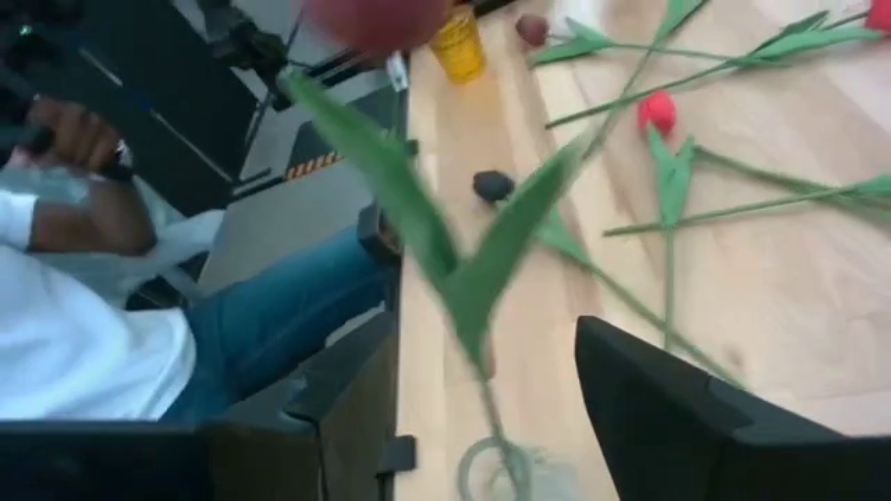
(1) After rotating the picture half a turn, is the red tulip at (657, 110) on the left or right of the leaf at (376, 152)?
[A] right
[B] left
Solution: [B]
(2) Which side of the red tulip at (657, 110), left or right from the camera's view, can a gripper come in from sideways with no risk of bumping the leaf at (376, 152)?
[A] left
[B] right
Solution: [B]
